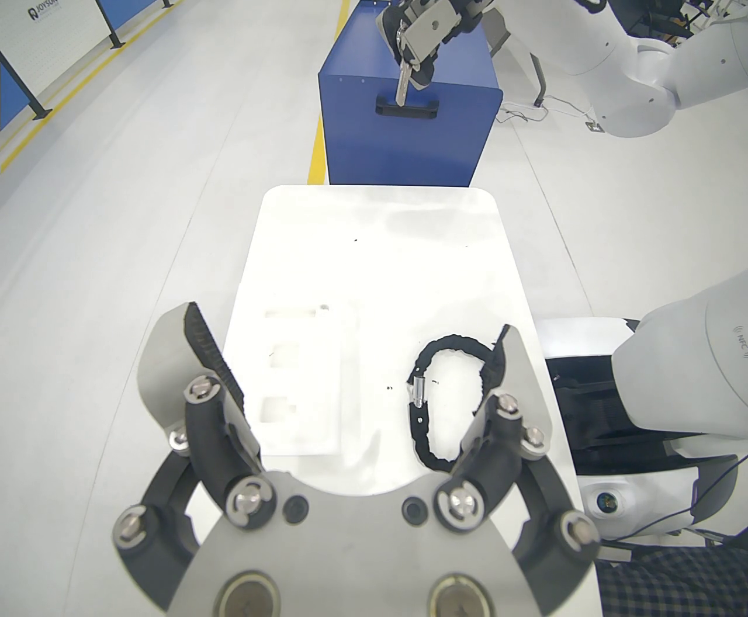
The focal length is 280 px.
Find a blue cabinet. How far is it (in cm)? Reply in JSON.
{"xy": [409, 146], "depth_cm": 69.2}
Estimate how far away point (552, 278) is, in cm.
136.6
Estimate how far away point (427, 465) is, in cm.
40.8
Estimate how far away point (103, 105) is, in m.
2.141
